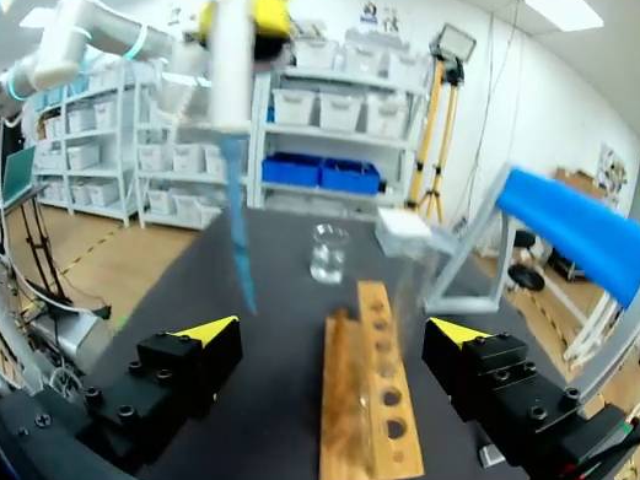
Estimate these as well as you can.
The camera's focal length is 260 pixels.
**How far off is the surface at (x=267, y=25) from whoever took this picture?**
about 0.4 ft

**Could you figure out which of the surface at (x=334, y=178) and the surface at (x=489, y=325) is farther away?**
the surface at (x=334, y=178)

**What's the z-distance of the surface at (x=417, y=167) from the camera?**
about 5.4 ft

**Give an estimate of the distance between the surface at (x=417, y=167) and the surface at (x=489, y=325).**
about 4.9 ft

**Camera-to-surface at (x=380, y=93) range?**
about 6.0 ft

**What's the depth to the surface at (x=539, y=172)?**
about 7.1 ft

